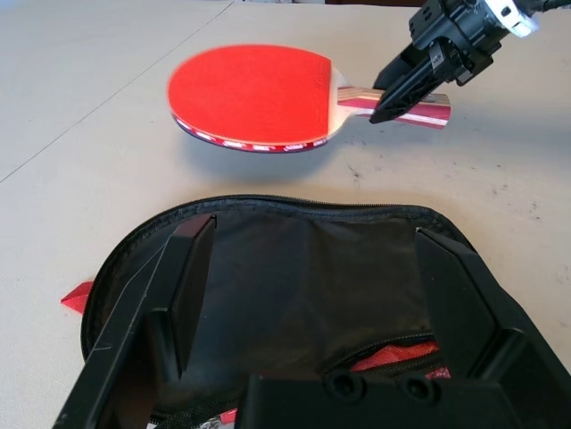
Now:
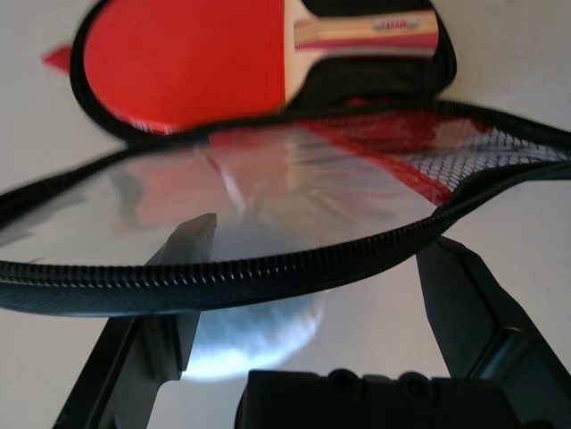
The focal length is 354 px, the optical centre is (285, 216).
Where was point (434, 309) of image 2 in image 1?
on the gripper
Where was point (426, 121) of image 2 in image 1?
hidden
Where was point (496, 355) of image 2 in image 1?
on the gripper
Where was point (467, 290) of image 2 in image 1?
on the gripper
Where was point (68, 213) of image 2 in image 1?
out of view
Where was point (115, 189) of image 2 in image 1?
out of view
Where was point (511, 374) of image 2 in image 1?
on the gripper
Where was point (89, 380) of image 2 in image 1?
on the gripper
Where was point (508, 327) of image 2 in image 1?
on the gripper
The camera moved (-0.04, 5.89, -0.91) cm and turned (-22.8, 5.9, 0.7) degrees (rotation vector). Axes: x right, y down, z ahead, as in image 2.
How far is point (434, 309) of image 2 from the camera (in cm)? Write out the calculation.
Same point in image 1: it moves with the camera, so can't triangulate
Depth by eye ~ 10.6 cm
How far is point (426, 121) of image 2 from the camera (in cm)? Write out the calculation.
Same point in image 1: hidden, so can't triangulate
Depth by eye ~ 22.7 cm
